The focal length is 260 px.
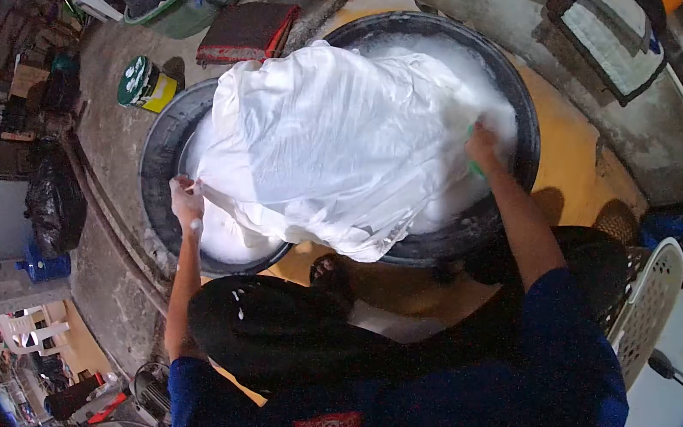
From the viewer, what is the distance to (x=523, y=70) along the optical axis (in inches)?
23.91

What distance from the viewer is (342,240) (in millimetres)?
481

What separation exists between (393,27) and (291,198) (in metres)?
0.43

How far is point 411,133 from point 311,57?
0.26 m

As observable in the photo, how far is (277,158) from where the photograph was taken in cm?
45.1

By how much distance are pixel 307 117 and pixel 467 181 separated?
0.37 metres

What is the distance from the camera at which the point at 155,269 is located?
77.9cm

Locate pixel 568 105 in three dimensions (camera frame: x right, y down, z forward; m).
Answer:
(0.756, -0.345, 0.573)

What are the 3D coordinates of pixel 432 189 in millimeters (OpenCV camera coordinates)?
(194, -50, 538)

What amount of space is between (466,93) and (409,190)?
0.28m

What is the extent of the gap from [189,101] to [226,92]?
0.491 feet

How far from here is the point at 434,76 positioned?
527mm

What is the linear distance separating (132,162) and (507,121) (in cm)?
120.6

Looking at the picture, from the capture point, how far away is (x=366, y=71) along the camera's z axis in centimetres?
47.1

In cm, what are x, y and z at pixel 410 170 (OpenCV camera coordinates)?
(14.2, -8.8, 52.5)

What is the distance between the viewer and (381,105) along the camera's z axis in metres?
0.50

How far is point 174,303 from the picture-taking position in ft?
1.14

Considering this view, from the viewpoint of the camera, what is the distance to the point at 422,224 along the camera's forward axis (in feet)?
1.88
